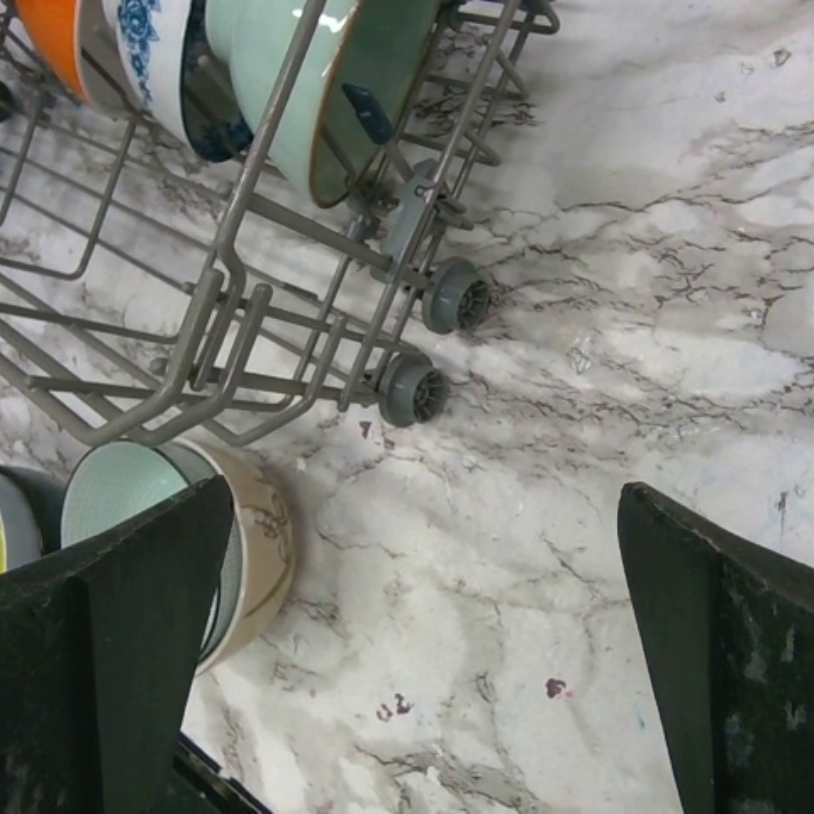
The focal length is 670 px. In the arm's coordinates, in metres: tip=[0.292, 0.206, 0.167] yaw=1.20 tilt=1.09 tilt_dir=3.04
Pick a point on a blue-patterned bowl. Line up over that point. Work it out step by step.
Blue-patterned bowl: pixel (151, 60)
Where the gripper would land: (604, 504)
Offset right in the image ≈ -0.134 m
Offset up in the image ≈ 0.175 m
Image right, in the arm's axes = (cos(yaw), sin(yaw)) = (cos(1.20), sin(1.20)) = (0.362, 0.932)
Image up, in the arm's axes = (-sin(yaw), cos(yaw)) = (-0.932, 0.362)
Move = offset right · image right + offset up · image up = -0.134 · (0.362, 0.932) + 0.175 · (-0.932, 0.362) = (-0.212, -0.062) m
Goal = tip + move = (0.292, 0.206) + (-0.212, -0.062) = (0.080, 0.144) m
Length of the move = √((-0.212)² + (-0.062)²) = 0.221 m
Lined up to begin with (within 0.02 m)? 0.221 ≥ 0.02, so no
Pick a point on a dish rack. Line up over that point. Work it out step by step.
Dish rack: pixel (411, 392)
Where the gripper would land: (604, 504)
Offset right in the image ≈ -0.074 m
Offset up in the image ≈ 0.050 m
Image right, in the arm's axes = (cos(yaw), sin(yaw)) = (cos(1.20), sin(1.20)) = (0.362, 0.932)
Image up, in the arm's axes = (-sin(yaw), cos(yaw)) = (-0.932, 0.362)
Move = offset right · image right + offset up · image up = -0.074 · (0.362, 0.932) + 0.050 · (-0.932, 0.362) = (-0.073, -0.051) m
Goal = tip + move = (0.292, 0.206) + (-0.073, -0.051) = (0.219, 0.155) m
Length of the move = √((-0.073)² + (-0.051)²) = 0.089 m
Lined up to begin with (within 0.02 m)? 0.089 ≥ 0.02, so no
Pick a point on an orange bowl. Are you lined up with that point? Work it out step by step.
Orange bowl: pixel (68, 34)
Where the gripper would land: (604, 504)
Offset right in the image ≈ -0.197 m
Offset up in the image ≈ 0.213 m
Image right, in the arm's axes = (cos(yaw), sin(yaw)) = (cos(1.20), sin(1.20)) = (0.362, 0.932)
Image up, in the arm's axes = (-sin(yaw), cos(yaw)) = (-0.932, 0.362)
Move = offset right · image right + offset up · image up = -0.197 · (0.362, 0.932) + 0.213 · (-0.932, 0.362) = (-0.270, -0.106) m
Goal = tip + move = (0.292, 0.206) + (-0.270, -0.106) = (0.022, 0.100) m
Length of the move = √((-0.270)² + (-0.106)²) = 0.290 m
Lined up (within 0.02 m)? 0.290 ≥ 0.02, so no
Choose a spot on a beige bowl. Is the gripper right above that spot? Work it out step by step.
Beige bowl: pixel (263, 545)
Where the gripper would land: (604, 504)
Offset right in the image ≈ -0.142 m
Offset up in the image ≈ -0.015 m
Image right, in the arm's axes = (cos(yaw), sin(yaw)) = (cos(1.20), sin(1.20)) = (0.362, 0.932)
Image up, in the arm's axes = (-sin(yaw), cos(yaw)) = (-0.932, 0.362)
Move = offset right · image right + offset up · image up = -0.142 · (0.362, 0.932) + (-0.015) · (-0.932, 0.362) = (-0.037, -0.138) m
Goal = tip + move = (0.292, 0.206) + (-0.037, -0.138) = (0.255, 0.068) m
Length of the move = √((-0.037)² + (-0.138)²) = 0.143 m
Lined up (within 0.02 m)? 0.143 ≥ 0.02, so no
